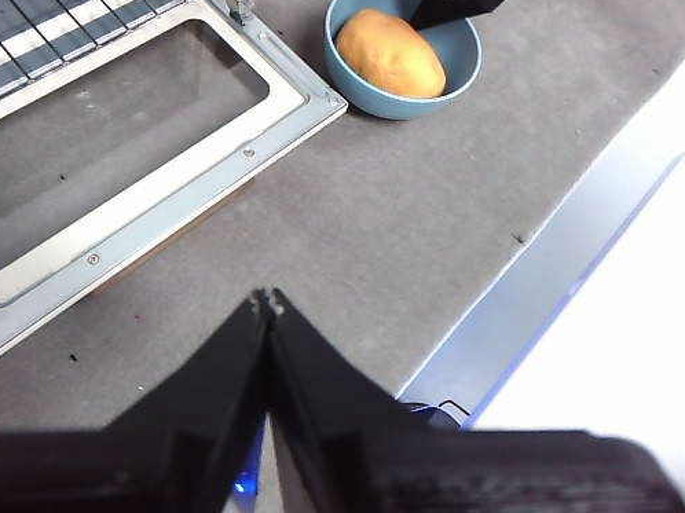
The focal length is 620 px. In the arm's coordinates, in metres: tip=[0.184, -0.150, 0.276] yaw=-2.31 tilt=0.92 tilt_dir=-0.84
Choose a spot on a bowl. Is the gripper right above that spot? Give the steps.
Bowl: at (465, 74)
Going straight down, the gripper lands at: (207, 489)
Offset right in the picture ≈ 0.176 m
Offset up in the picture ≈ 0.274 m
Picture right, in the arm's axes = (cos(yaw), sin(yaw)) = (cos(-2.31), sin(-2.31)) = (-0.674, -0.739)
Picture up, in the arm's axes = (-sin(yaw), cos(yaw)) = (0.739, -0.674)
Move = offset right × picture right + offset up × picture up = 0.176 × (-0.674, -0.739) + 0.274 × (0.739, -0.674) = (0.084, -0.315) m
Goal = tip + move = (0.184, -0.150) + (0.084, -0.315) = (0.268, -0.465) m
Distance to move = √(0.084² + (-0.315)²) = 0.326 m
Lined up (within 0.02 m)? 0.326 ≥ 0.02, so no
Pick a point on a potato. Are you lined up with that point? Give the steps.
Potato: at (392, 55)
Going straight down, the gripper lands at: (207, 489)
Offset right in the picture ≈ 0.118 m
Offset up in the picture ≈ 0.279 m
Picture right, in the arm's axes = (cos(yaw), sin(yaw)) = (cos(-2.31), sin(-2.31)) = (-0.674, -0.739)
Picture up, in the arm's axes = (-sin(yaw), cos(yaw)) = (0.739, -0.674)
Move = offset right × picture right + offset up × picture up = 0.118 × (-0.674, -0.739) + 0.279 × (0.739, -0.674) = (0.127, -0.275) m
Goal = tip + move = (0.184, -0.150) + (0.127, -0.275) = (0.311, -0.425) m
Distance to move = √(0.127² + (-0.275)²) = 0.303 m
Lined up (within 0.02 m)? 0.303 ≥ 0.02, so no
